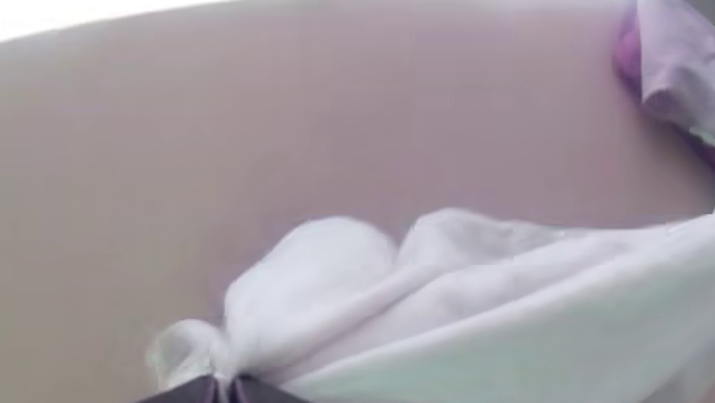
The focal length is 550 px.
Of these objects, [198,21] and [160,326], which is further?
[198,21]

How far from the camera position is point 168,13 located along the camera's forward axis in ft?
1.39

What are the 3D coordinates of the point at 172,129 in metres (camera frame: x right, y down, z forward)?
(-0.130, -0.053, 0.371)

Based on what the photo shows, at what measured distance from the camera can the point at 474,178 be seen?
1.440ft

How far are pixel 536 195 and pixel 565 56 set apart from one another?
212mm

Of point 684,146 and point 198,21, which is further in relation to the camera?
point 684,146

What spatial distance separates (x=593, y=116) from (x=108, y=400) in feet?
1.69

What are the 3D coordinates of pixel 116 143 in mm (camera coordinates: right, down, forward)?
(-165, -42, 352)

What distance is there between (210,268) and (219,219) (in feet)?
0.12

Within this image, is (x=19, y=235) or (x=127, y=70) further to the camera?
(x=127, y=70)

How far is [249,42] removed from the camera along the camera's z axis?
0.43 meters

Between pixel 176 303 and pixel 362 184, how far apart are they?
15.8 cm

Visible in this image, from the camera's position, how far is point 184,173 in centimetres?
35.7

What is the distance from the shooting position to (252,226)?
0.36 m

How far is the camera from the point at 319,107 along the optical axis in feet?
1.38

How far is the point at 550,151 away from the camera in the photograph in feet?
1.60

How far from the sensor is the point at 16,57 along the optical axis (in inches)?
14.14

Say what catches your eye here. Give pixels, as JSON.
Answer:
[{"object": "t-shirt", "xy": [516, 349]}]
